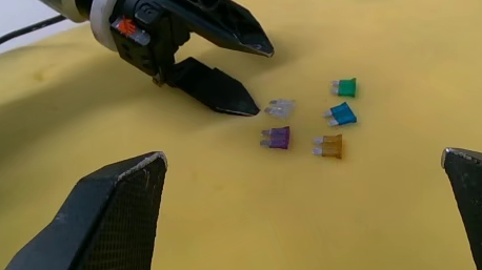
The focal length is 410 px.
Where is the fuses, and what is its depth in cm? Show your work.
Position in the image: (328, 146)
Edges: (314, 146), (342, 146)
Size in the image = 342 - 314 = 28 px
Physical size ≈ 1.9 cm
Distance from the camera = focal length · physical size / size in the image = 410 · 1.9 / 28 = 27.8 cm
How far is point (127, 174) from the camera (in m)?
0.080
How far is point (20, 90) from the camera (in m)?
0.340
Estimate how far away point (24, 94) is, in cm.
33.6
